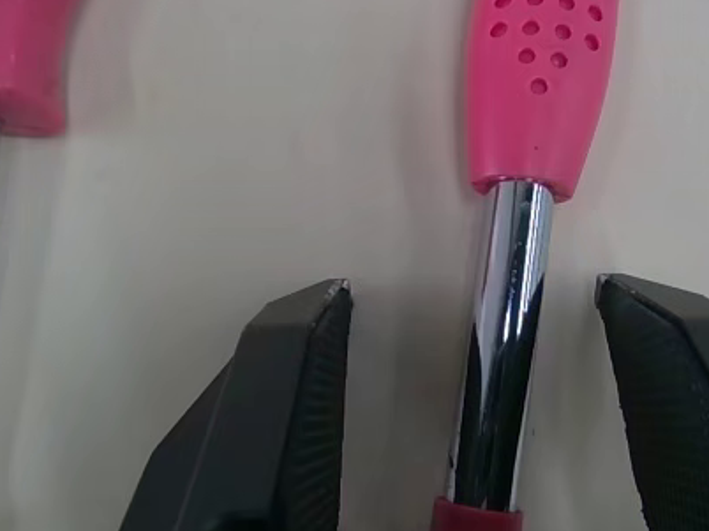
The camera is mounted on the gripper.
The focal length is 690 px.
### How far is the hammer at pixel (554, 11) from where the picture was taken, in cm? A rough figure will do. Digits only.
10

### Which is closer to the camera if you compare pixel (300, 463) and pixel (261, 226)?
pixel (300, 463)

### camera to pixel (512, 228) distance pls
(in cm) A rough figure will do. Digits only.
9

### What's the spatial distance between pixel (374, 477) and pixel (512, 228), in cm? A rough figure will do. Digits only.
4

